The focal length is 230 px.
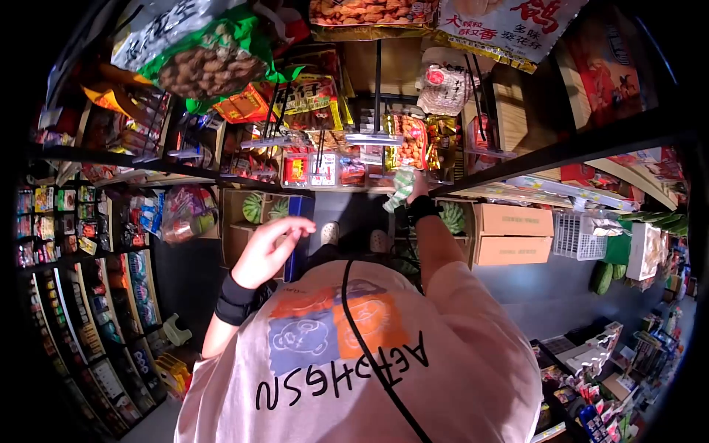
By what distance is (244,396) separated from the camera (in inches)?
6.19

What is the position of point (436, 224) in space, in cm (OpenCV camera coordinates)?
(16.2, -0.6, 47.3)

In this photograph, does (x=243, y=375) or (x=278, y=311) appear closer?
(x=243, y=375)

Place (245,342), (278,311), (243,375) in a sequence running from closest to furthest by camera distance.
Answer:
1. (243,375)
2. (245,342)
3. (278,311)

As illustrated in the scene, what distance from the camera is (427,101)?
0.525 metres

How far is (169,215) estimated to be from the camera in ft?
2.904

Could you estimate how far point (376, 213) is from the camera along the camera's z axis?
1397 millimetres

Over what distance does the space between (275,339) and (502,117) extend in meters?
0.597

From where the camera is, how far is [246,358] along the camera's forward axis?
201mm

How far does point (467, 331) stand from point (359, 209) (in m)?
1.242

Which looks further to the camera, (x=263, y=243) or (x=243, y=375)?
(x=263, y=243)

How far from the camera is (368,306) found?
25.5cm

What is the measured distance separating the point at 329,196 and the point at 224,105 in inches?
37.84

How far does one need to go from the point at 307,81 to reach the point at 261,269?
1.119ft

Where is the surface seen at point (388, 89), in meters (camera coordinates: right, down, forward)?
(0.090, -0.455, 0.652)

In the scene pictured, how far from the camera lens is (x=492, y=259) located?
3.572ft

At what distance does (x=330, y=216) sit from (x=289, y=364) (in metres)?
1.240

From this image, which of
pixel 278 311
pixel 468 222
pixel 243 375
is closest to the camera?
pixel 243 375

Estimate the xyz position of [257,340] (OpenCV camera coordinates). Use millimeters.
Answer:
(-122, 134, 225)

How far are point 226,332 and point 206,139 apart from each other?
68.0 centimetres

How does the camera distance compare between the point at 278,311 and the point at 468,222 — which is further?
the point at 468,222

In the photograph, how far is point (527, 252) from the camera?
1.066 metres

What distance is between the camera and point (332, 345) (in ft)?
0.697
